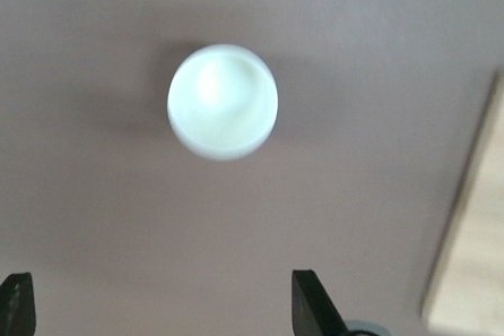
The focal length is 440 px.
How far sideways must you move the gripper to be aligned with the wooden board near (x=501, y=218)?
Right by 0.275 meters.
How far is the wooden board from where the picture was taken?
About 0.367 meters.
